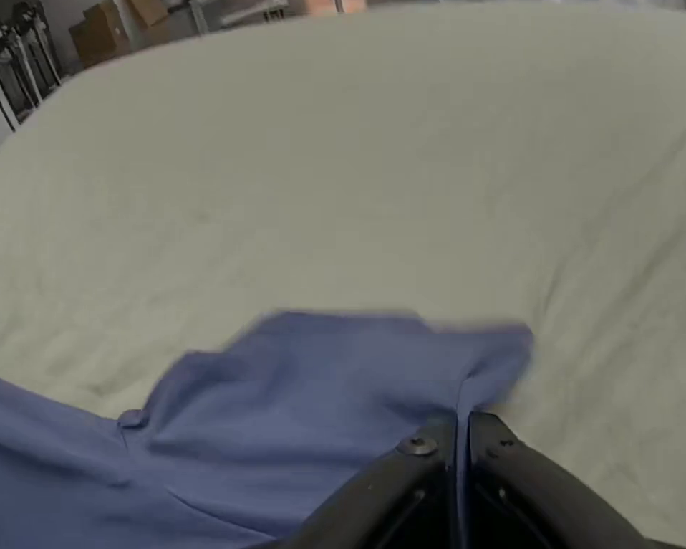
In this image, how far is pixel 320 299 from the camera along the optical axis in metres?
0.282

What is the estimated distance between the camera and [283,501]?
0.476 ft

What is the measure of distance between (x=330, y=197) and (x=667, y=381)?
11.25 inches

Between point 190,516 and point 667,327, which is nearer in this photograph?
point 190,516

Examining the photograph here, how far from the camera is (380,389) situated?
157mm

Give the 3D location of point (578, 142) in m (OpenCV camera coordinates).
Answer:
(0.207, -0.120, 0.308)

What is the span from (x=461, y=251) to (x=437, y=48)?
0.370 metres

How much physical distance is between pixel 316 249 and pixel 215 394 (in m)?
0.159

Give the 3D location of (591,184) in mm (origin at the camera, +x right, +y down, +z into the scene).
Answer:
(196, -72, 275)

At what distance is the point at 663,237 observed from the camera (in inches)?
8.89

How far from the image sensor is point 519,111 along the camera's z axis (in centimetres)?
35.7

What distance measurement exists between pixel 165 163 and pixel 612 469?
0.520 metres

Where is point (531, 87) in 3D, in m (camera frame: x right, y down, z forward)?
(0.199, -0.210, 0.382)

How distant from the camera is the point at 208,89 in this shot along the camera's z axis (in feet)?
1.918

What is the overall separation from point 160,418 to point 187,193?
286mm

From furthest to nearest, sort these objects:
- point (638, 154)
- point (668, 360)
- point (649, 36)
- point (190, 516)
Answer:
point (649, 36)
point (638, 154)
point (668, 360)
point (190, 516)

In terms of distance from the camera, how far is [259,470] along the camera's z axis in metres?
0.153

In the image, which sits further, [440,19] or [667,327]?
[440,19]

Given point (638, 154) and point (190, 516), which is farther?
point (638, 154)

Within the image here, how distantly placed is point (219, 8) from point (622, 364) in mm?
5370

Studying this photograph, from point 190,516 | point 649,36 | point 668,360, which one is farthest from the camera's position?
point 649,36

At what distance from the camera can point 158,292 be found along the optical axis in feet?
1.092

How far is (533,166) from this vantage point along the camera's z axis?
30.4 cm
